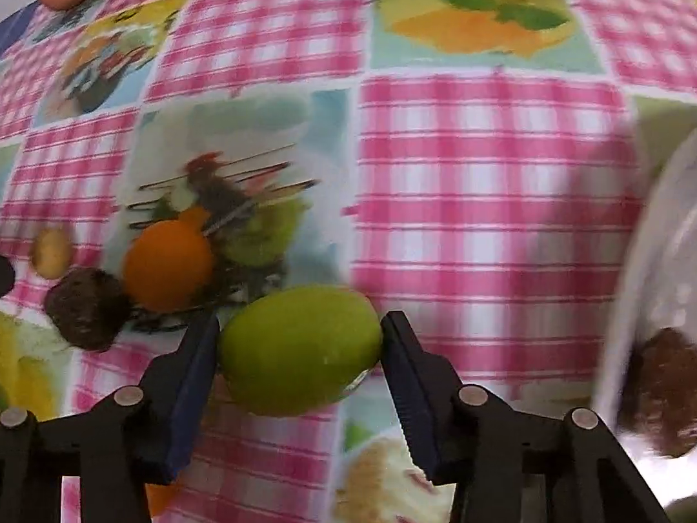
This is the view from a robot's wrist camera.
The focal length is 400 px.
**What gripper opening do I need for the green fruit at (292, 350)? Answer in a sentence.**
Measured across, the green fruit at (292, 350) comes to 4.7 cm.

